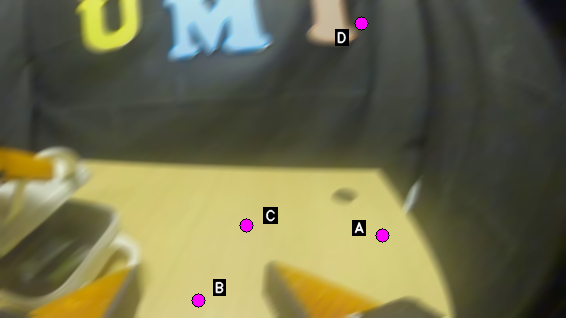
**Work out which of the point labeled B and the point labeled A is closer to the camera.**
The point labeled B

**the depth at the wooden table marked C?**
49.8 cm

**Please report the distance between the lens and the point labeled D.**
72.9 cm

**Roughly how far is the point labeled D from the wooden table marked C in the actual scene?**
79.5 cm

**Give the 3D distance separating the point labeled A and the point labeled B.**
37.0 cm

